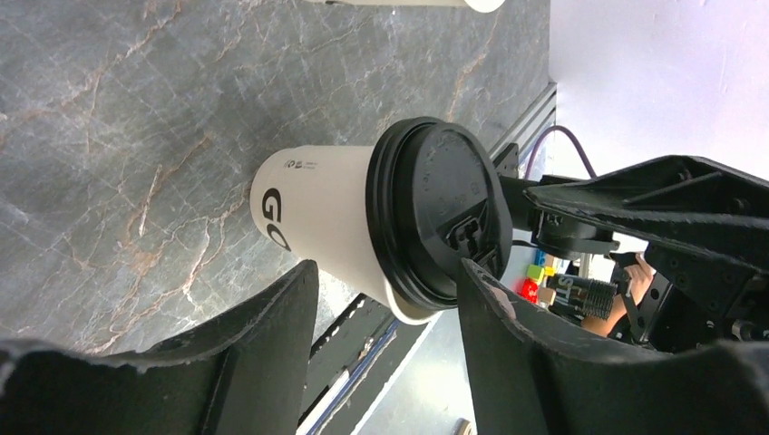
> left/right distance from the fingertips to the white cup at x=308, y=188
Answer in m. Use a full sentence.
Centering the tool tip on the white cup at x=308, y=188 calls for a sideways translation of 0.035 metres to the left.
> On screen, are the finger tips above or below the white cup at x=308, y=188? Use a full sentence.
In the picture, the finger tips are below the white cup at x=308, y=188.
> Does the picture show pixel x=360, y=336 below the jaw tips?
Yes.
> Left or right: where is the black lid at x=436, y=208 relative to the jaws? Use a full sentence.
The black lid at x=436, y=208 lies to the gripper's right.
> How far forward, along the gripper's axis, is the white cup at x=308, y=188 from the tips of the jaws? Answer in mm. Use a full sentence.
In the pointing direction, the distance still to close between the jaws and the white cup at x=308, y=188 is 45 millimetres.
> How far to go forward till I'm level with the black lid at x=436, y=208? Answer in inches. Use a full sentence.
Depth-wise, along the approach, the black lid at x=436, y=208 lies in front of the fingers by 1.0 inches.
